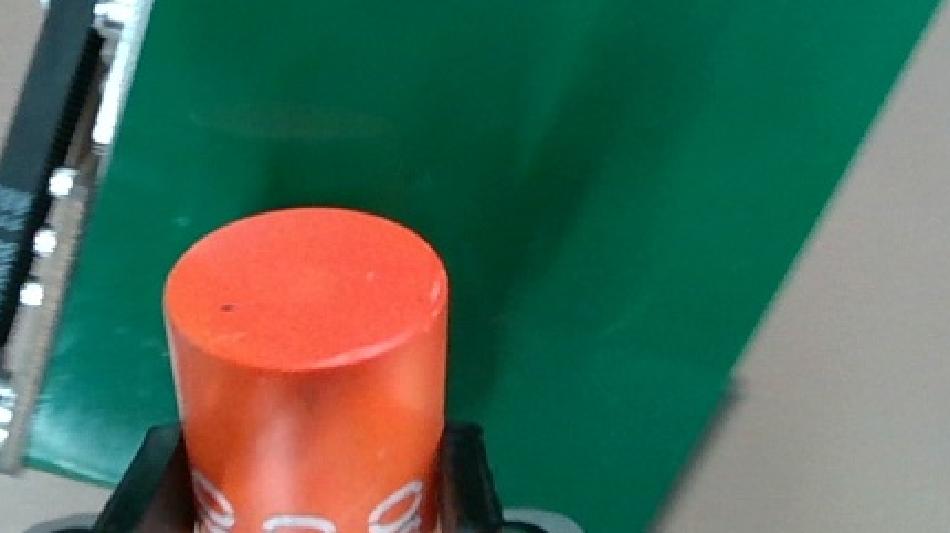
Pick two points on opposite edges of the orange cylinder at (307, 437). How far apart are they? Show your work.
Real size ≈ 4.1 cm
Opposite edges: (186, 437), (440, 437)
Size in pixels = 440 − 186 = 254 px
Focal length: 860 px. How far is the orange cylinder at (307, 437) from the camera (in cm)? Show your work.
Depth = focal length × real size / size in pixels = 860 × 4.1 / 254 = 13.9 cm
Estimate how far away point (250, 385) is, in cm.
12.2
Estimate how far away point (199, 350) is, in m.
0.124
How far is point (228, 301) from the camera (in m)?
0.133
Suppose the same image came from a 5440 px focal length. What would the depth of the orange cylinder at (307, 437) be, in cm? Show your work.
Depth = focal length × real size / size in pixels = 5440 × 4.1 / 254 = 87.8 cm
